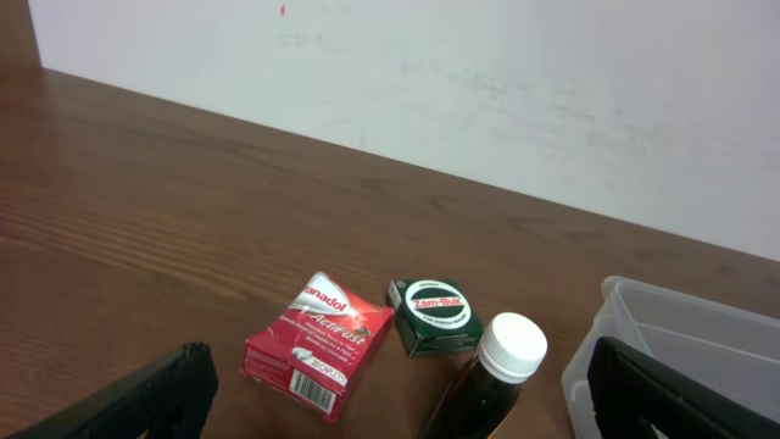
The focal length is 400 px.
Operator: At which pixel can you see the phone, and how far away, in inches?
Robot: Not in frame
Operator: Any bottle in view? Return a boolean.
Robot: True
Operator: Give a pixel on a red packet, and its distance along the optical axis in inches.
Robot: x=319, y=345, 10.2 inches
